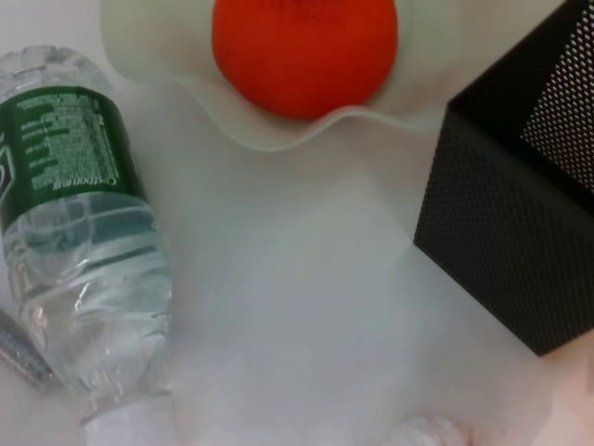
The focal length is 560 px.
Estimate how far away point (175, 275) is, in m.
0.26
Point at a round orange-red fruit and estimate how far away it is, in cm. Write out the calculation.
Position in the image: (303, 59)
Edges: (216, 59), (393, 59)
Apparent span = 393 - 216 = 177 px
True span: about 8.1 cm
Distance from the camera = focal length * true span / apparent span = 560 * 8.1 / 177 = 25.6 cm
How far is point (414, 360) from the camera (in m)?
0.24
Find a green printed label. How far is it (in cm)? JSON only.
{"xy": [65, 146], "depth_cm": 22.3}
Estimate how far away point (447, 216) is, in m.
0.20
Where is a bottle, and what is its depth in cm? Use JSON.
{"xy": [89, 276], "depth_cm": 20.9}
